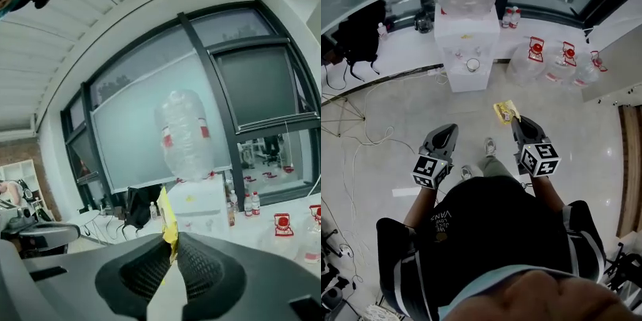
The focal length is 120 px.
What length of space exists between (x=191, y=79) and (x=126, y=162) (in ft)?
4.072

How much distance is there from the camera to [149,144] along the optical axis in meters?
1.379

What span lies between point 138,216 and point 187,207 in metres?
0.937

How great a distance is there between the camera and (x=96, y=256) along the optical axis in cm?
5.4

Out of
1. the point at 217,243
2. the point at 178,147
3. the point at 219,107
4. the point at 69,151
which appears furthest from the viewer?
the point at 69,151

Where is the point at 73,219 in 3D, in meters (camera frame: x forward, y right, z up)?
(1.302, -1.166, -0.745)

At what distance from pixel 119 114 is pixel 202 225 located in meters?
1.552

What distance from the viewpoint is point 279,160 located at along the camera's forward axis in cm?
91.2

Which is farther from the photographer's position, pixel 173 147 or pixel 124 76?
pixel 124 76

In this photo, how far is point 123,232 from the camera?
1.304 metres

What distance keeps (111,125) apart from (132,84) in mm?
603

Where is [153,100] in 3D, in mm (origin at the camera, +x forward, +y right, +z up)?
(1290, -92, 673)

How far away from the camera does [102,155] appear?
174.7cm

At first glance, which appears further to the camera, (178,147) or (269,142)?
(269,142)

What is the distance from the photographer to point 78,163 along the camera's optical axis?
2.093m

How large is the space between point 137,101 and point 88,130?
3.021 ft

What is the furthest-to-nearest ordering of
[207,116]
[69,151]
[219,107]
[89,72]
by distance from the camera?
[69,151] → [89,72] → [207,116] → [219,107]

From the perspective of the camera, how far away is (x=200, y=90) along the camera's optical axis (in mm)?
1055

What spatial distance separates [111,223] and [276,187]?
86.09 inches

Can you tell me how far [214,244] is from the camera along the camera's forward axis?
2.76 inches

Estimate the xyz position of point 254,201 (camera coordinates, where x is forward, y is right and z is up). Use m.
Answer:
(0.771, 0.767, -0.326)

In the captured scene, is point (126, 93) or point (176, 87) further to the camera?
point (126, 93)

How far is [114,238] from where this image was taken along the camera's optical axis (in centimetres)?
141.3
